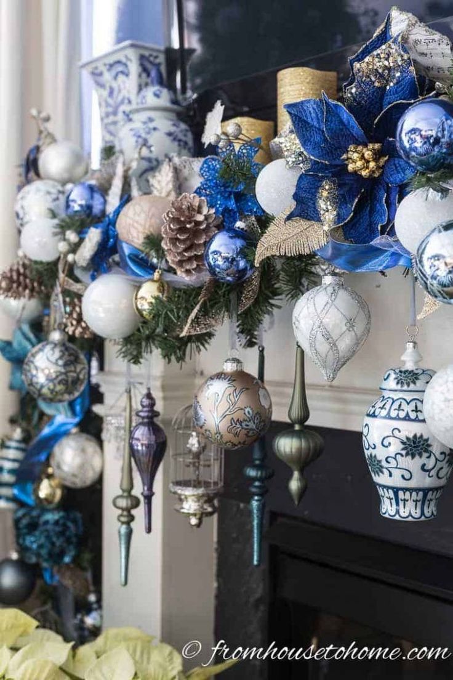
Width of the purple glass finial ornament at pixel column 148, row 449 please. Give it in cm. Format: JSON
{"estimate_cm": 4}

How wide do my fingers need to spread to hold the teal glass finial ornament at pixel column 258, row 479? Give it in cm. Format: JSON
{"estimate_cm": 3}

depth of the teal glass finial ornament at pixel column 258, row 479
Give it in cm. Format: JSON
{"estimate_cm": 131}

how long is the blue and white porcelain ginger jar ornament at pixel column 154, row 127
Give it in cm. Format: JSON
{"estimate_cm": 16}

Planning a pinch grasp on the green glass finial ornament at pixel column 126, row 498: how wide is it? Give it in cm. Format: JSON
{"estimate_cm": 3}

